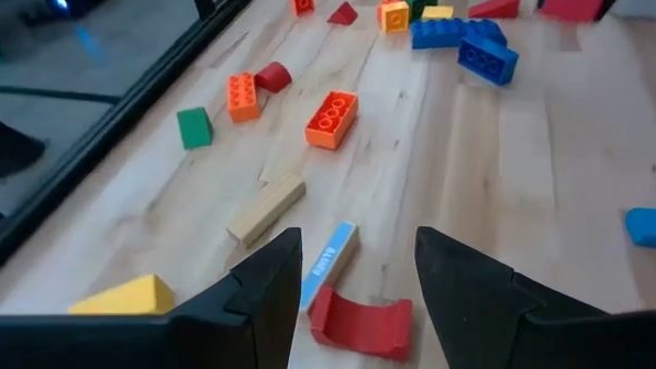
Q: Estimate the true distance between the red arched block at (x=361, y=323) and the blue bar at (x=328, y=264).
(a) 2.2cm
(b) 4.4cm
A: (b)
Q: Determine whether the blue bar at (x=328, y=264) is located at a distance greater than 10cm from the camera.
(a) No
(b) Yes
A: (b)
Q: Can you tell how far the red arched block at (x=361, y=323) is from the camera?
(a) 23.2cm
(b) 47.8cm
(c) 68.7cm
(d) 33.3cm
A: (a)
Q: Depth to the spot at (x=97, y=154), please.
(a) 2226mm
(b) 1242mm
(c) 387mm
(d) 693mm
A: (c)
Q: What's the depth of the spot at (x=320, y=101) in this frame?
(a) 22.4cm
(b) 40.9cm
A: (b)
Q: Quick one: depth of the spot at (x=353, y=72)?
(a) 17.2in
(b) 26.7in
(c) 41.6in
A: (a)
